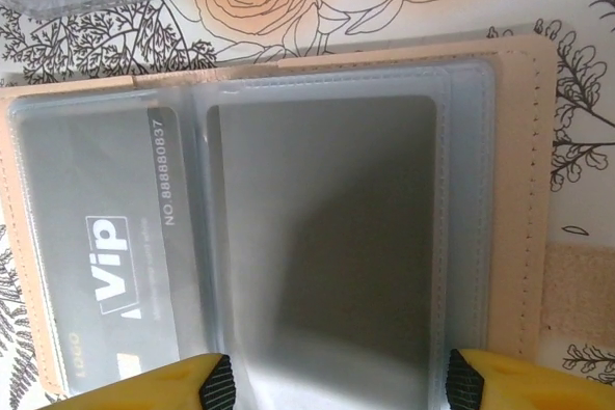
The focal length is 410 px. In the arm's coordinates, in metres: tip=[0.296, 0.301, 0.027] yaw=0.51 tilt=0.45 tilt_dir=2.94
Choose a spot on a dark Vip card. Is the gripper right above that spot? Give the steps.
Dark Vip card: at (105, 171)
Spot straight below the gripper: (347, 359)
Error right in the picture ≈ -0.068 m
Error up in the picture ≈ 0.046 m
Picture right, in the arm's axes = (cos(yaw), sin(yaw)) = (cos(0.51), sin(0.51)) = (0.873, 0.488)
Picture up, in the arm's axes = (-sin(yaw), cos(yaw)) = (-0.488, 0.873)
Move = error right × picture right + error up × picture up = -0.068 × (0.873, 0.488) + 0.046 × (-0.488, 0.873) = (-0.082, 0.007) m
Goal = tip + move = (0.296, 0.301) + (-0.082, 0.007) = (0.214, 0.308) m
Distance to move = √((-0.082)² + 0.007²) = 0.082 m
Lined up (within 0.02 m)? 0.082 ≥ 0.02, so no
